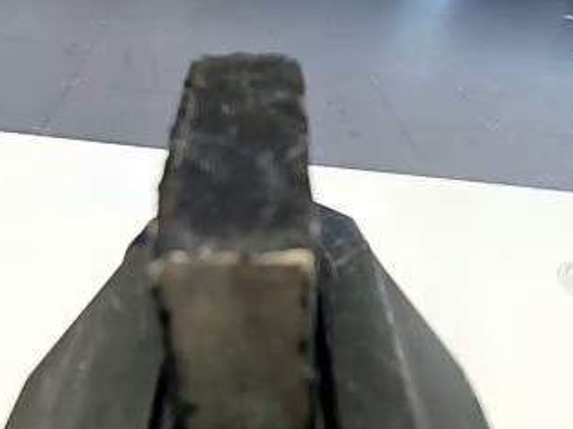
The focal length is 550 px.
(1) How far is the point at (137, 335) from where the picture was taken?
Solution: The z-distance from the camera to the point at (137, 335) is 63 mm.
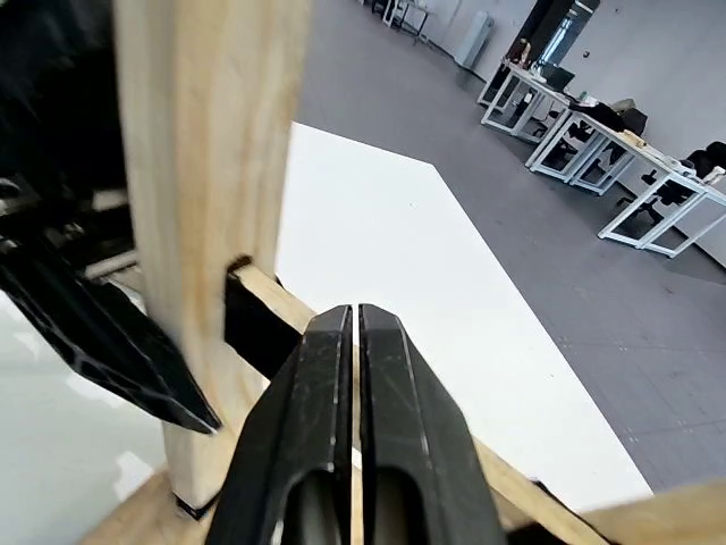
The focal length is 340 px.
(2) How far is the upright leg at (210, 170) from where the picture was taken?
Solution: The z-distance from the camera to the upright leg at (210, 170) is 77 mm.
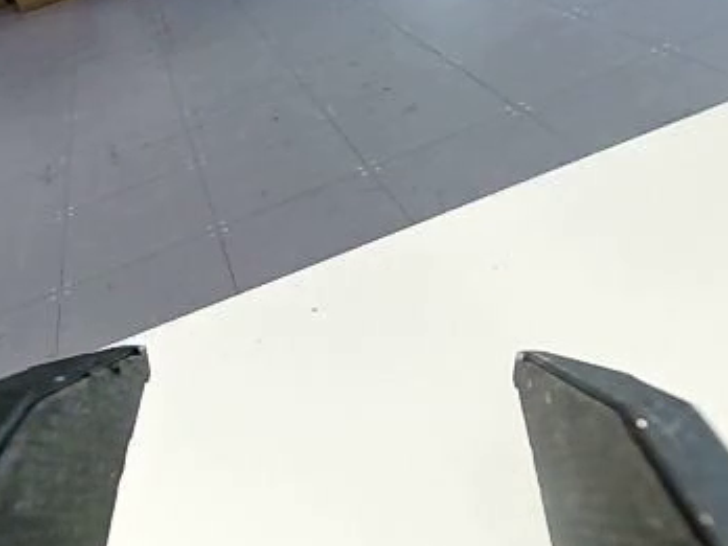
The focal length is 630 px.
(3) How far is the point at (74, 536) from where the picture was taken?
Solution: The z-distance from the camera to the point at (74, 536) is 72 mm.
